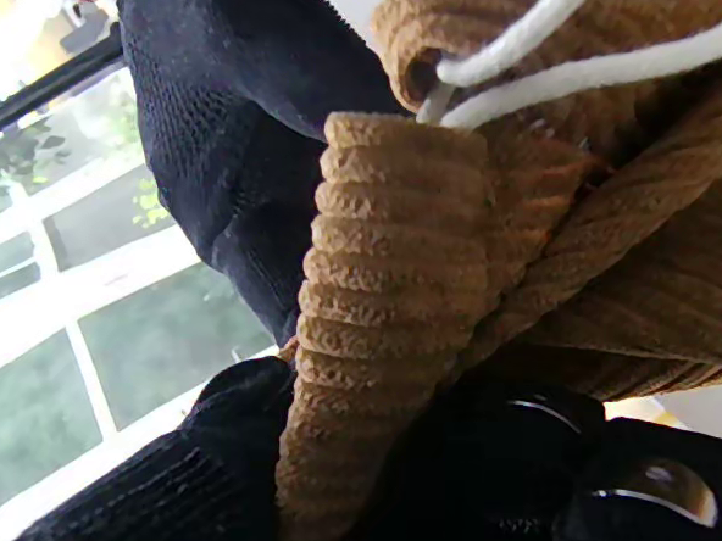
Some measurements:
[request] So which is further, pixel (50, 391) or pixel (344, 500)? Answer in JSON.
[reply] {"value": "pixel (50, 391)"}
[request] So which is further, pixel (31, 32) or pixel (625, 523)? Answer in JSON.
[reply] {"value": "pixel (31, 32)"}
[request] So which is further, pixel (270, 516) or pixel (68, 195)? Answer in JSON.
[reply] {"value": "pixel (68, 195)"}
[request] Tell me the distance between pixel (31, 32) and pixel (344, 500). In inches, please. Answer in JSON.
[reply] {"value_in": 113.4}
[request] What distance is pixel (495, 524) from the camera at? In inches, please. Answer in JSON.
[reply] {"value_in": 3.0}
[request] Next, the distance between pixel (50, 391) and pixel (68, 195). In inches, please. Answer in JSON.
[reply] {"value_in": 16.0}
